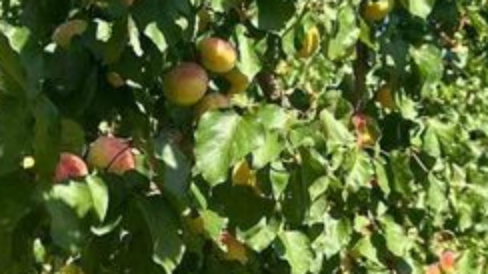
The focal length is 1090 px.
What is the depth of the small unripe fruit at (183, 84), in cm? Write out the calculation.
Edge pixels: (162, 84), (208, 84)
True size ≈ 6.3 cm
Apparent size = 208 - 162 = 46 px
Distance = focal length * true size / apparent size = 1090 * 6.3 / 46 = 149.3 cm
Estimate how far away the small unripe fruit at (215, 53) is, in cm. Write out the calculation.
Edge pixels: (197, 55), (238, 55)
True size ≈ 5.7 cm
Apparent size = 238 - 197 = 41 px
Distance = focal length * true size / apparent size = 1090 * 5.7 / 41 = 151.5 cm
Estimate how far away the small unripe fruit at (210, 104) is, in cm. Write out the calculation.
Edge pixels: (194, 109), (230, 96)
True size ≈ 5.2 cm
Apparent size = sqrt((230 - 194)^2 + (109 - 96)^2) = 38 px
Distance = focal length * true size / apparent size = 1090 * 5.2 / 38 = 149.2 cm
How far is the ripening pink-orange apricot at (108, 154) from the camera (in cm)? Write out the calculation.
Edge pixels: (87, 154), (136, 154)
True size ≈ 5.9 cm
Apparent size = 136 - 87 = 49 px
Distance = focal length * true size / apparent size = 1090 * 5.9 / 49 = 131.2 cm
